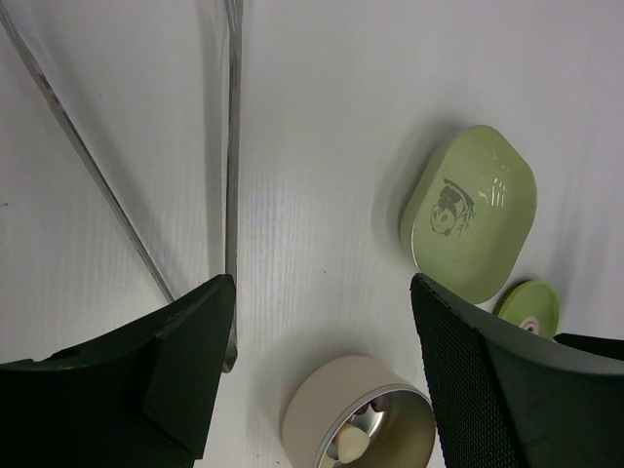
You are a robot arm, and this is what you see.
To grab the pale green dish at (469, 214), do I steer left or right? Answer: right
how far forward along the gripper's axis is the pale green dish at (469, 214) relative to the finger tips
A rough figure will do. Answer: 0.18 metres
